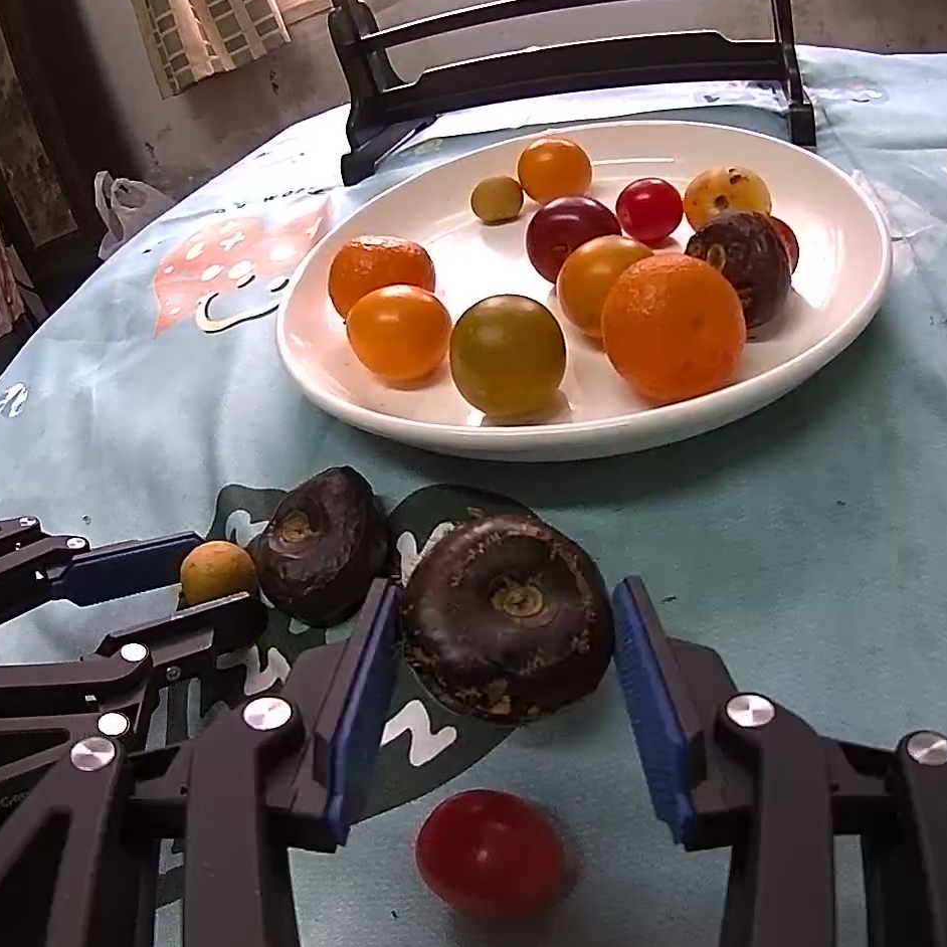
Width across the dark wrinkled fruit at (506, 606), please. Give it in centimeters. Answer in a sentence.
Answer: The dark wrinkled fruit at (506, 606) is approximately 4.1 centimeters in width.
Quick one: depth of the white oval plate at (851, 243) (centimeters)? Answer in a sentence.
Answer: Seen from the camera, the white oval plate at (851, 243) lies at a depth of 21.1 centimeters.
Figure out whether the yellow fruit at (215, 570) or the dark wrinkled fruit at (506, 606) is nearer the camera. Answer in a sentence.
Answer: Comparing the dark wrinkled fruit at (506, 606) and the yellow fruit at (215, 570), the smaller distance from the camera belongs to the dark wrinkled fruit.
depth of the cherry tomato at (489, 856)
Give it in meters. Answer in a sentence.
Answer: In this image, the depth of the cherry tomato at (489, 856) is roughly 0.101 meters.
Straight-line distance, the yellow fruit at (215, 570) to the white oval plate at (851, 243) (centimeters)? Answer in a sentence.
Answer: The yellow fruit at (215, 570) and the white oval plate at (851, 243) are 26.0 centimeters apart.
